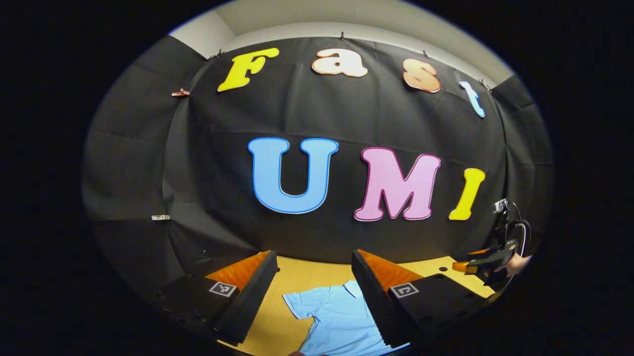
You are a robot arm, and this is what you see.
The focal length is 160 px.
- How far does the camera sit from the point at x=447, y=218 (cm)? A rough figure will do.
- 55 centimetres
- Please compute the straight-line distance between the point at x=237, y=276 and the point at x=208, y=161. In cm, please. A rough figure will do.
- 69 centimetres
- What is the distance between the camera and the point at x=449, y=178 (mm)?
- 522 millimetres
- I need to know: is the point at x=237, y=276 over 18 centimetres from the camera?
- no
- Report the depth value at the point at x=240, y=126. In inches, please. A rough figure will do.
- 21 inches
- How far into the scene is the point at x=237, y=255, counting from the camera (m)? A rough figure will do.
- 0.67 metres
